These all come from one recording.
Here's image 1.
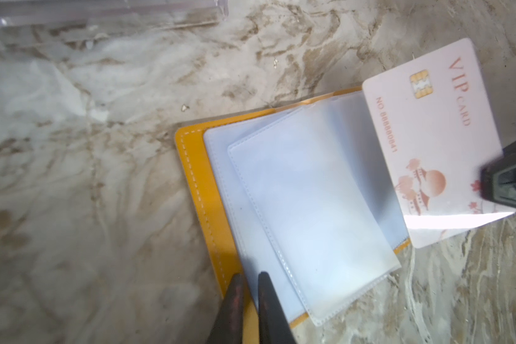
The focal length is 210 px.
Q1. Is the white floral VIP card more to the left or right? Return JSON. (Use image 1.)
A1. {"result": "right"}

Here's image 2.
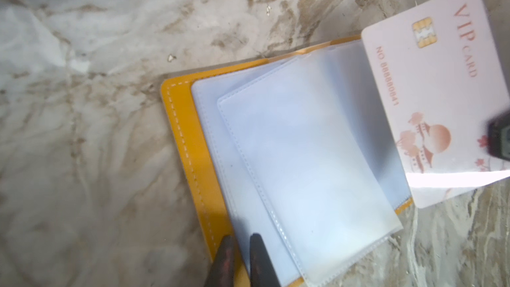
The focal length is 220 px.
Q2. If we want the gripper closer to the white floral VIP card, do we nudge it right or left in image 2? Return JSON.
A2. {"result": "right"}

